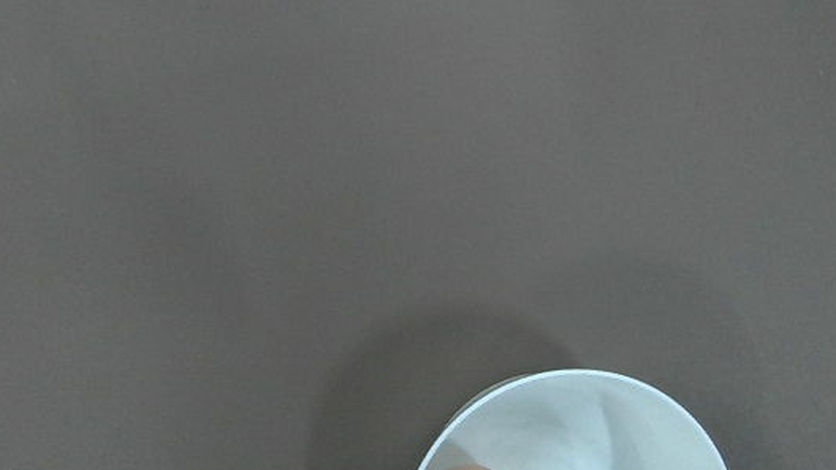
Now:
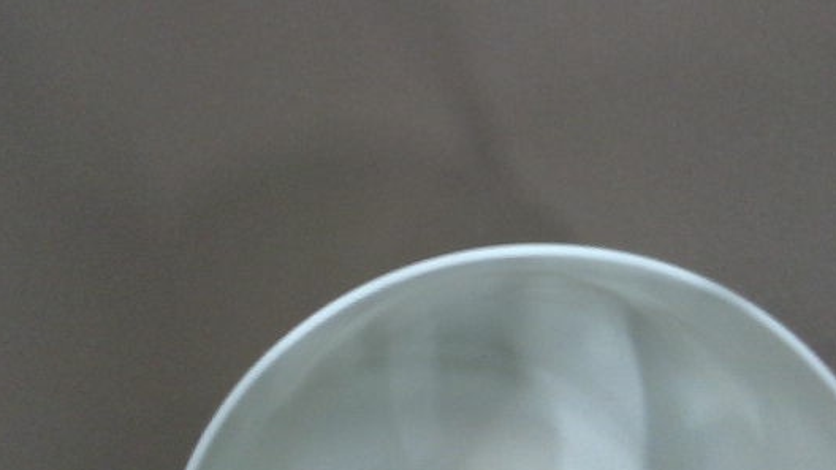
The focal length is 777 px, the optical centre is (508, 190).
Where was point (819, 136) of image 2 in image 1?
[713, 285]
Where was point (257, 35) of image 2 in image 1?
[402, 240]
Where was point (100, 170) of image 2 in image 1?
[311, 320]
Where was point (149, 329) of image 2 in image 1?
[340, 414]
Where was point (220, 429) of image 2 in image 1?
[433, 460]
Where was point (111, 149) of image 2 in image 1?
[317, 308]
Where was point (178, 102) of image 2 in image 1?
[356, 279]
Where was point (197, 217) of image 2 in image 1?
[368, 346]
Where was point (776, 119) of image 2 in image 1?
[690, 276]
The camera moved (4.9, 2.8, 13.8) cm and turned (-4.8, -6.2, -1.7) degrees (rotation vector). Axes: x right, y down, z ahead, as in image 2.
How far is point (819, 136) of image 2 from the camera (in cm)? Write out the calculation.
Match in image 1: (713, 285)
Lens distortion: small
With the camera's turn undone = (713, 285) rotated by (4.8, 6.2, 1.7) degrees = (802, 229)
Parallax in y = 229 - 136 = 93 px
Pixels from centre = 229 - 190 = 39 px
Depth = (focal length × move down - pixels from centre × move ahead) / parallax = (777 × 2.8 - 39 × 13.8) / 93 = (2175.6 - 538.2) / 93 = 1637.4 / 93 = 17.6 cm
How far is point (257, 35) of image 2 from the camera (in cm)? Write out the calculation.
Match in image 1: (402, 240)
Lens distortion: small
With the camera's turn undone = (402, 240) rotated by (4.8, 6.2, 1.7) degrees = (486, 173)
Parallax in x = 486 - 257 = 229 px
Pixels from centre = 486 - 508 = -22 px
Depth = (focal length × move right - pixels from centre × move ahead) / parallax = (777 × 4.9 - (-22) × 13.8) / 229 = (3807.3 - (-303.6)) / 229 = 4110.9 / 229 = 18.0 cm
